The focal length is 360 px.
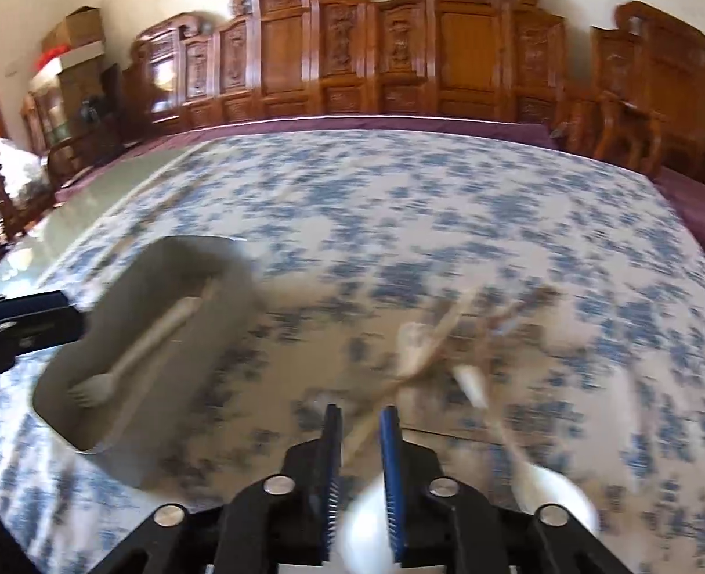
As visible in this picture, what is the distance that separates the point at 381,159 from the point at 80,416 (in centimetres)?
51.5

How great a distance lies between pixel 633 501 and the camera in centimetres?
13.8

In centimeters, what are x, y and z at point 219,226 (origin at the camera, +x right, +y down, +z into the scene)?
(-16.5, -7.8, 42.1)

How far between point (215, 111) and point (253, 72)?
0.863 feet

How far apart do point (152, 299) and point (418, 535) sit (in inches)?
13.13

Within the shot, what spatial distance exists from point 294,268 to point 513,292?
0.661 feet

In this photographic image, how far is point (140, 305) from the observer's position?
0.985 ft

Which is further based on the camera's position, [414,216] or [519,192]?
[519,192]

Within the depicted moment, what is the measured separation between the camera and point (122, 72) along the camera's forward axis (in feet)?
4.703

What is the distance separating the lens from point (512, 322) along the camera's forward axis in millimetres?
262

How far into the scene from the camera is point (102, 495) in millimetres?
172

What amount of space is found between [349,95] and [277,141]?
71.1cm

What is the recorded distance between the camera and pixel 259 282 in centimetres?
32.8

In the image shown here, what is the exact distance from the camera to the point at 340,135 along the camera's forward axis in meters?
0.658

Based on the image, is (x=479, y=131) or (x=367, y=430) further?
(x=479, y=131)

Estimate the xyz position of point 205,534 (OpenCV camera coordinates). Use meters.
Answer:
(-0.033, 0.052, 0.059)

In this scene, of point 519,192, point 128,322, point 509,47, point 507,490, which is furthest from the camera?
point 509,47

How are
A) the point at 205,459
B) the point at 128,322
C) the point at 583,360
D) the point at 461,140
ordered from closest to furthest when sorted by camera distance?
1. the point at 205,459
2. the point at 583,360
3. the point at 128,322
4. the point at 461,140

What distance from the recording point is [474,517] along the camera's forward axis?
62 millimetres

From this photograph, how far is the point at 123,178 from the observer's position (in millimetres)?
708

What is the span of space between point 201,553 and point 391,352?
0.672 feet

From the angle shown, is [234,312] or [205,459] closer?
[205,459]

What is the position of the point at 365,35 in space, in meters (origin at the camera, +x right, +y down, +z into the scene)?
(0.042, -0.942, 1.089)
